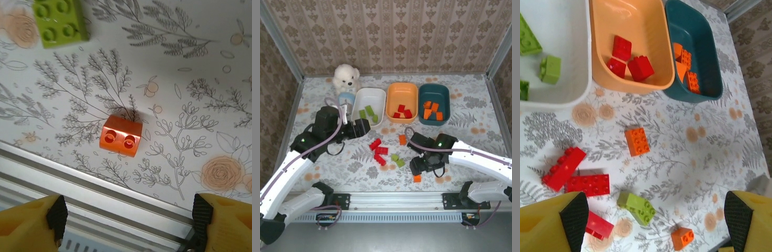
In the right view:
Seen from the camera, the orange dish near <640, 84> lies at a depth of 14 in.
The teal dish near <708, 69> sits 21 in from the camera.
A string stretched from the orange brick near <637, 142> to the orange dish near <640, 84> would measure 4 in.
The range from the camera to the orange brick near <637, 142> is 15 in.
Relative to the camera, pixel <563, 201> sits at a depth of 3 in.
